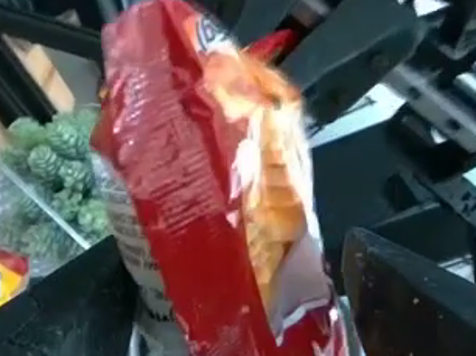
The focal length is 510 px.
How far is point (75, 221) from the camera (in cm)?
33.1
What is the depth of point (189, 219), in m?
0.071
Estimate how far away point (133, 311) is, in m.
0.094
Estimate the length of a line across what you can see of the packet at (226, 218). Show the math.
Real size ≈ 3.1 cm
Opposite edges: (117, 239), (311, 202)
Apparent size = √((311 - 117)² + (239 - 202)²) = 197 px
